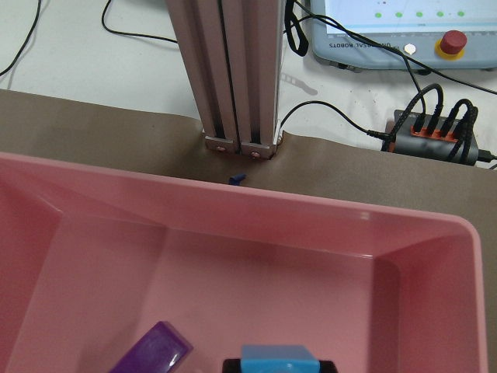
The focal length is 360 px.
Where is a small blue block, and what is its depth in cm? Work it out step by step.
Position in the image: (259, 359)
Edges: (241, 359), (316, 359)
Apparent size = 316 - 241 = 75 px
Real size ≈ 3.1 cm
Distance from the camera = focal length * real size / apparent size = 360 * 3.1 / 75 = 14.9 cm
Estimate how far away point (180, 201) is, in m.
0.255
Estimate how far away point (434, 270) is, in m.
0.243
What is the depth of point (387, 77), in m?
0.495
